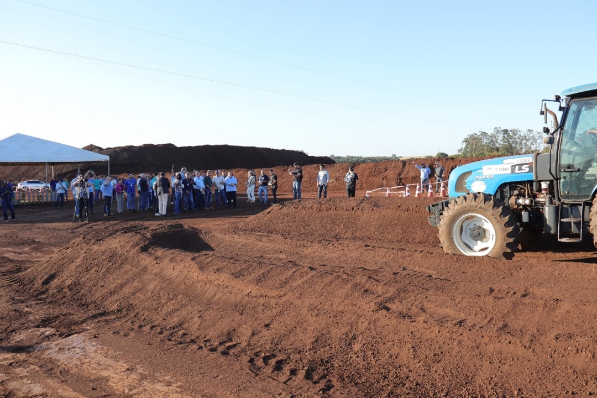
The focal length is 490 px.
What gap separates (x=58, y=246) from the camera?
14.1 m

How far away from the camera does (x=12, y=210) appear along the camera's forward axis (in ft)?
64.4

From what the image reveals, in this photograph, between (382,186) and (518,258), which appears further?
(382,186)

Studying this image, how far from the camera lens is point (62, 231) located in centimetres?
1656

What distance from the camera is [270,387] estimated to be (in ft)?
15.4

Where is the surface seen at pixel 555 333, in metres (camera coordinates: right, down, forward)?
(2.66, 1.39, 5.05)

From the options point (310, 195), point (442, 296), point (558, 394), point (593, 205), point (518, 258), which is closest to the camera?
point (558, 394)

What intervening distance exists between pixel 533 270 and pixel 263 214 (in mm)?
8968

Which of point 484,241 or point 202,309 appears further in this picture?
point 484,241

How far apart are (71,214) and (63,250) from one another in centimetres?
1181

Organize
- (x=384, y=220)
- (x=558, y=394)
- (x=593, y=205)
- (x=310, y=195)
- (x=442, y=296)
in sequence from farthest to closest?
(x=310, y=195) → (x=384, y=220) → (x=593, y=205) → (x=442, y=296) → (x=558, y=394)

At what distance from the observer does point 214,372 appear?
504cm

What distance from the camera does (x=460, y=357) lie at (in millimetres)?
4969

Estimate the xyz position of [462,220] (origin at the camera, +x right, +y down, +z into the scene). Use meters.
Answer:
(2.93, 0.39, 8.73)

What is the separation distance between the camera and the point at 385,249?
10000 mm

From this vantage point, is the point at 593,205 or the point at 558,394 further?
the point at 593,205

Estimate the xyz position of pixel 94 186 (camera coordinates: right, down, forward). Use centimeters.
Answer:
(-955, -58, 2284)

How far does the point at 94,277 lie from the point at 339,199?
8.29 meters

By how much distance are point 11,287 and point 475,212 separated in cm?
871

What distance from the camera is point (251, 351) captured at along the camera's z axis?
5.62m

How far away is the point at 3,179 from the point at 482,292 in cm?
5383

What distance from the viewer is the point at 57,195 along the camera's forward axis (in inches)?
963

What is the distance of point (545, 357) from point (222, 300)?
429 cm
